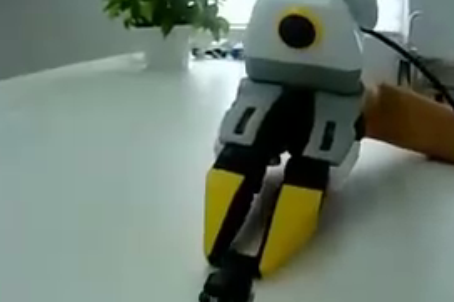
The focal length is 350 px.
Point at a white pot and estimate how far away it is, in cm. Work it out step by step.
Location: (164, 52)
Endpoints: (142, 49), (189, 49)
Size in pixels = 189 - 142 = 47 px
Physical size ≈ 13.1 cm
Distance = focal length × physical size / size in pixels = 350 × 13.1 / 47 = 97.6 cm
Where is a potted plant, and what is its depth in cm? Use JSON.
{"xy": [167, 2], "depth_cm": 90.1}
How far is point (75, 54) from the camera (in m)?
2.526
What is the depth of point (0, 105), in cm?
57.1
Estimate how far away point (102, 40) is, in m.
2.465
